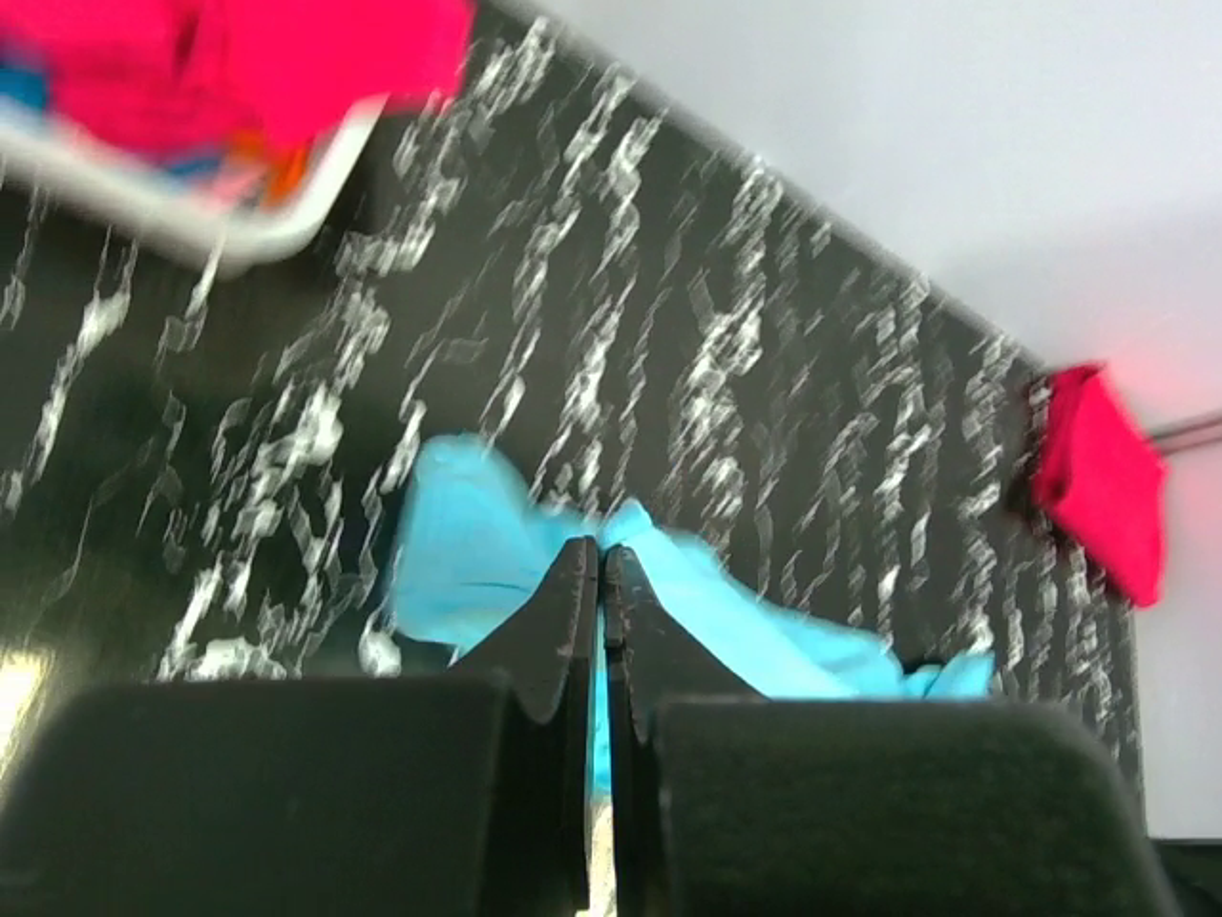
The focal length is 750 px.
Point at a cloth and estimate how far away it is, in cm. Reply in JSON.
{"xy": [1096, 482], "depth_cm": 80.0}
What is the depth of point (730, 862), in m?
0.030
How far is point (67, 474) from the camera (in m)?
0.376
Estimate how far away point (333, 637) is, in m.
0.418
